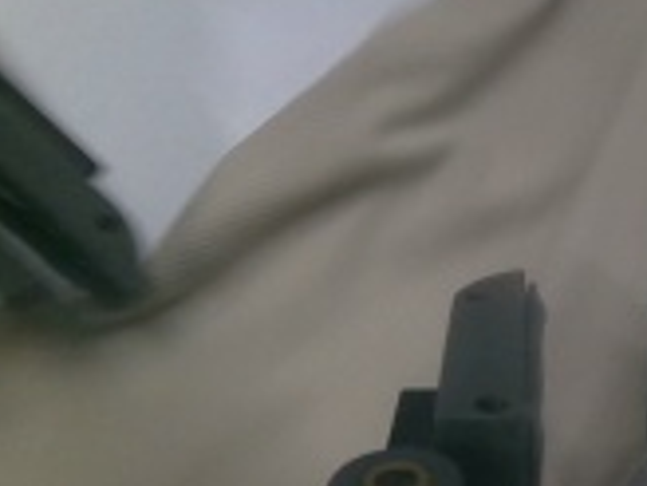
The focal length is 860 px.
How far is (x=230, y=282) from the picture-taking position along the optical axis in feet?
0.532

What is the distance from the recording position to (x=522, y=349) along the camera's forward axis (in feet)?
0.271

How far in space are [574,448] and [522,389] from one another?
0.045m

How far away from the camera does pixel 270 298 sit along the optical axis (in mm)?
156

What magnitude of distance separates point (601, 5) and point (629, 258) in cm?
5.9

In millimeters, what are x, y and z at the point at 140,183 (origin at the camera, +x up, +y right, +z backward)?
(12, -35, -186)

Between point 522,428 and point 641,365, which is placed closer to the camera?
point 522,428

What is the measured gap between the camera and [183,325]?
0.535 feet

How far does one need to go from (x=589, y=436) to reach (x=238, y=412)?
0.193 ft

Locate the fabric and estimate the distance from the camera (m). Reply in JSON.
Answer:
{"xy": [510, 116], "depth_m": 0.158}

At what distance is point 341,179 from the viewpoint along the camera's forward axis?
0.159 meters

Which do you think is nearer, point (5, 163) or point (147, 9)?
point (5, 163)

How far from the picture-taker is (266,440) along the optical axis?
0.139m

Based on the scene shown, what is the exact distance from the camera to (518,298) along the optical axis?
95mm

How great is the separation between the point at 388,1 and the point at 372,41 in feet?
0.043

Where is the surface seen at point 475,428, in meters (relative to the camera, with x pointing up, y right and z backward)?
(-0.016, 0.013, -0.071)

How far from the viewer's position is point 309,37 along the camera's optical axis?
19.0cm

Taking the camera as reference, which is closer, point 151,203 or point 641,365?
point 641,365
